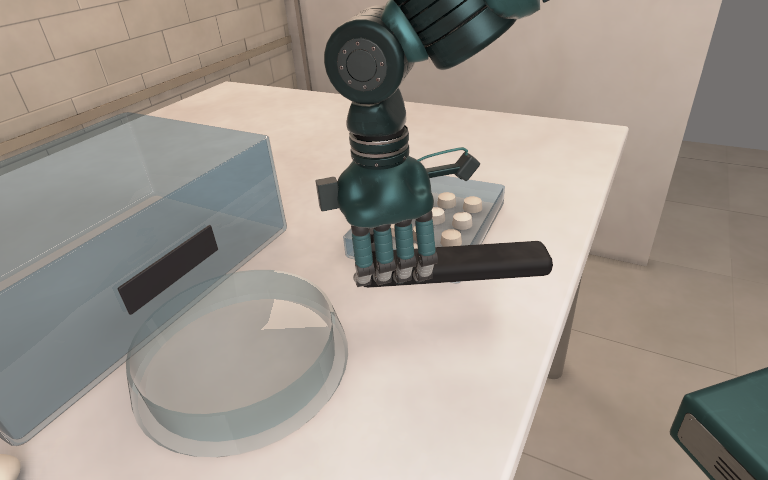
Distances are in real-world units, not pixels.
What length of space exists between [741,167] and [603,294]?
145.9cm

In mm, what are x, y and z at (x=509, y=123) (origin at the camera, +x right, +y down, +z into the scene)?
(317, -294, 1272)

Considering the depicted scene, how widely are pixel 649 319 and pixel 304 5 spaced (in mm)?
1881

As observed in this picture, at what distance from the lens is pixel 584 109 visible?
186.0cm

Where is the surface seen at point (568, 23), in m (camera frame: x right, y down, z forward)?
(0.636, -0.747, 1.738)

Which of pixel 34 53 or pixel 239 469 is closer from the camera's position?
pixel 239 469

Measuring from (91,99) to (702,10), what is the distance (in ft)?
6.249

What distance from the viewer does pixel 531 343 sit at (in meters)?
0.650

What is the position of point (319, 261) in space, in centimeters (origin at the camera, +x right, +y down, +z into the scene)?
(-10.6, 3.5, 82.9)

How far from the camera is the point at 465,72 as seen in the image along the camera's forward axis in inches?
78.81

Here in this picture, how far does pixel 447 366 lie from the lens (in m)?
0.626

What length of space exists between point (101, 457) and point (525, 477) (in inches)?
44.68

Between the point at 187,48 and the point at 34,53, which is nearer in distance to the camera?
the point at 34,53

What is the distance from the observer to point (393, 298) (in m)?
0.740

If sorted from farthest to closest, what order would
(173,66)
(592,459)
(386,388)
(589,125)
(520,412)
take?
(173,66), (592,459), (589,125), (386,388), (520,412)

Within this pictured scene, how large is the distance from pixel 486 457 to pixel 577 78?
1.636 metres

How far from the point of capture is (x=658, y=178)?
1.863 meters

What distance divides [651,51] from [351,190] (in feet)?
5.201

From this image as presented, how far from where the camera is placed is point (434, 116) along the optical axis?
134.6 cm

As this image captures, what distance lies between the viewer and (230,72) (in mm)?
2041

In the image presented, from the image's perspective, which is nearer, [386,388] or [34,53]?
[386,388]

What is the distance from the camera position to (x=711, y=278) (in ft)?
6.502

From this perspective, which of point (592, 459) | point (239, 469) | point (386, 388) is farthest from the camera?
point (592, 459)
